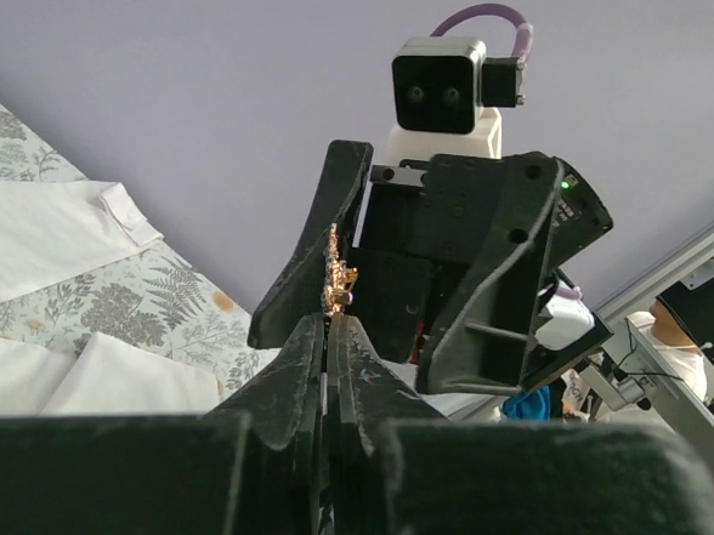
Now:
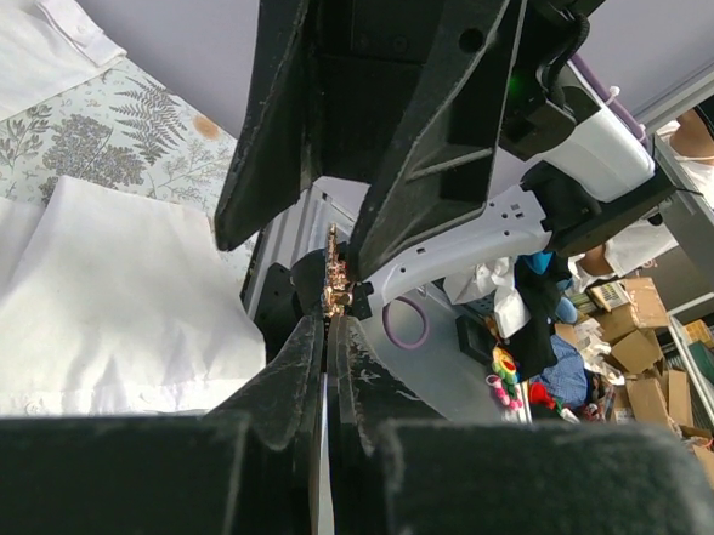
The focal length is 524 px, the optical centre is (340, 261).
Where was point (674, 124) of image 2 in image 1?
[649, 316]
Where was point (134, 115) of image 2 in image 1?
[162, 287]
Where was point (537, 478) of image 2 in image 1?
on the gripper
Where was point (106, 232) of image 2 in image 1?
[125, 385]
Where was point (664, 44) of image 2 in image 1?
[620, 245]
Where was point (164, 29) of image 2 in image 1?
[198, 220]
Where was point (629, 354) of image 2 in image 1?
out of view
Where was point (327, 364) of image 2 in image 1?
on the gripper
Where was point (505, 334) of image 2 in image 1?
hidden
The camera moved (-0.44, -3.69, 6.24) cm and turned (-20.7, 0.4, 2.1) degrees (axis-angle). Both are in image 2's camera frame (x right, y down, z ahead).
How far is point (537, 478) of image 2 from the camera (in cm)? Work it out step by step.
Match in image 1: it moves with the camera, so can't triangulate
Depth ≈ 3.1 cm
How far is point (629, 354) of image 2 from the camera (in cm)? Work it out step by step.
Match in image 1: out of view, so can't triangulate
Depth ≈ 307.3 cm
